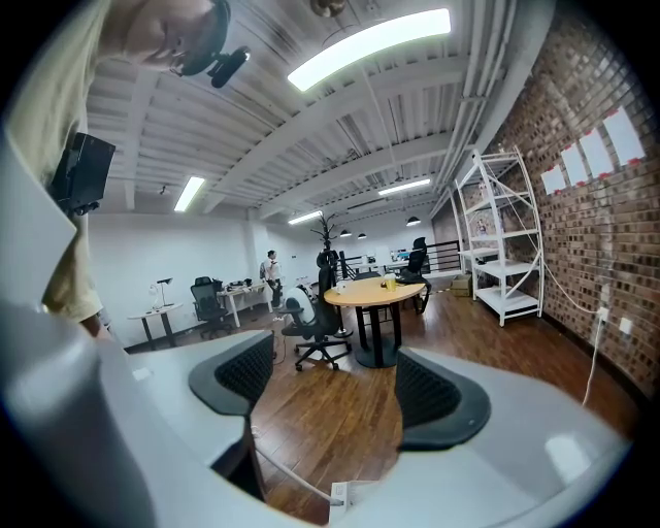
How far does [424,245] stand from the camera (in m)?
2.295

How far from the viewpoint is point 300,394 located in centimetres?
104.0

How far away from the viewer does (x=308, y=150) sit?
235.0cm

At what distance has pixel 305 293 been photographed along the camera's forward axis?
1457 millimetres

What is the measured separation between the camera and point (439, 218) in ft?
13.579

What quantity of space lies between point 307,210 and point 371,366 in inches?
196.81

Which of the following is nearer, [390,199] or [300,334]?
[300,334]

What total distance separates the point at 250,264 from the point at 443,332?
15.049 ft

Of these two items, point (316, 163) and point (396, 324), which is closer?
point (396, 324)

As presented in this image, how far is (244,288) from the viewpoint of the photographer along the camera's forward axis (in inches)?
117.85

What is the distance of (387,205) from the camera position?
444.2cm

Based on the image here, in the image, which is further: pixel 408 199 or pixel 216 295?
pixel 408 199

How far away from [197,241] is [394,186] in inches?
183.51

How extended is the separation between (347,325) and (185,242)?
377.0cm

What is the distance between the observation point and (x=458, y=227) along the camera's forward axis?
11.433 ft

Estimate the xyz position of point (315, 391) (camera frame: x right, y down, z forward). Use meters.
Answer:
(-0.131, 1.116, 1.068)

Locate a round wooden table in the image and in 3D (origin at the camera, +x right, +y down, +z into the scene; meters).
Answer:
(373, 294), at (0.344, 0.292, 1.204)

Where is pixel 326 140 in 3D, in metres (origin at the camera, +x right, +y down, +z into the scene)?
(-0.070, -1.894, 2.180)
